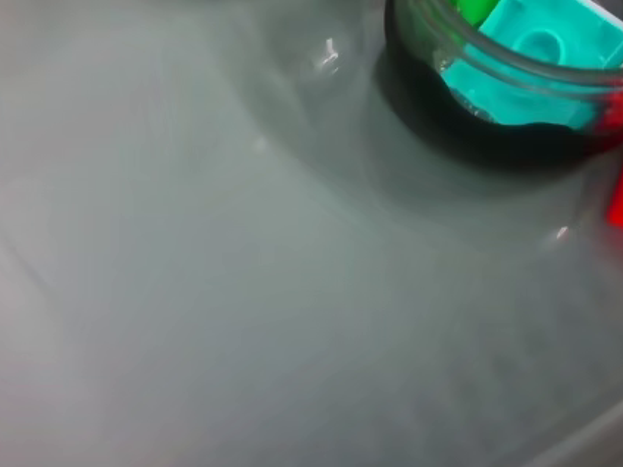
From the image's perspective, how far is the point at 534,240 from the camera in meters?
0.228

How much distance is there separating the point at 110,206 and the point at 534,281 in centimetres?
10.8

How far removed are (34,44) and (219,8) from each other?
0.052m

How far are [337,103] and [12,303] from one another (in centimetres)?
9.8

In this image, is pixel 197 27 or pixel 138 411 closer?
pixel 138 411

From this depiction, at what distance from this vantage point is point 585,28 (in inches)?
8.26

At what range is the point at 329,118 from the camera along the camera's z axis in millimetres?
240

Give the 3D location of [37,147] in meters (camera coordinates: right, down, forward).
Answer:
(-0.072, -0.023, 0.234)

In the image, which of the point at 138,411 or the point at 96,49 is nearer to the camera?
the point at 138,411

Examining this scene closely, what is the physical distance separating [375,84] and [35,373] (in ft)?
0.380

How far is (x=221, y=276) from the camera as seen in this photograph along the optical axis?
222 millimetres

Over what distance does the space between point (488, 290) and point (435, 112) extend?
4.6cm

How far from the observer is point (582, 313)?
0.726 ft

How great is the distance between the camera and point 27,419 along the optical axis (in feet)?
0.677

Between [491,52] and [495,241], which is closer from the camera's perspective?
[491,52]

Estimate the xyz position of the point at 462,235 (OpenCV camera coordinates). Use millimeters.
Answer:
(38, 1, 228)

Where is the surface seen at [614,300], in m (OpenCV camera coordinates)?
(0.074, 0.016, 0.223)

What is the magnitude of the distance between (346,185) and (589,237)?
6.3 centimetres

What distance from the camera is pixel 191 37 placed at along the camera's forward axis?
249 mm

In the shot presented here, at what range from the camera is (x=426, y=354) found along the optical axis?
0.216 m

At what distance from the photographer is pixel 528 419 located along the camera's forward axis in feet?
0.691
